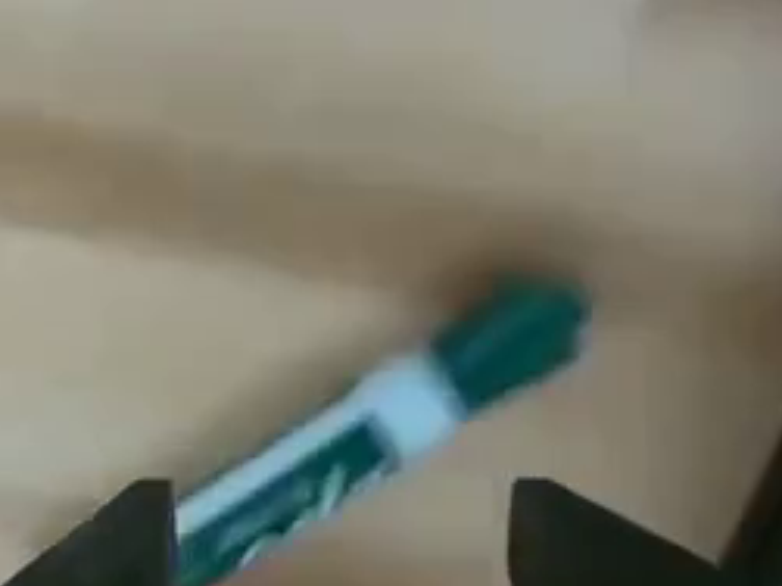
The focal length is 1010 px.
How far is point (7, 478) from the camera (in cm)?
20.3
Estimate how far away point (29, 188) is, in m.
0.177
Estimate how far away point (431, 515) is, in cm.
21.3
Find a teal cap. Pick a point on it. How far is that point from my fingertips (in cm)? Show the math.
Where the fingertips would meet: pixel (345, 514), depth ≈ 10.9 cm
Teal cap: pixel (503, 347), depth ≈ 18.5 cm
Ahead = object depth - fingertip depth = 18.5 - 10.9 = 7.6 cm
Right of the fingertips ≈ 3.6 cm
Down from the fingertips ≈ -1.7 cm
Total distance = sqrt(ahead^2 + right^2 + down^2) = sqrt(7.6^2 + 3.6^2 + (-1.7)^2) = 8.6 cm
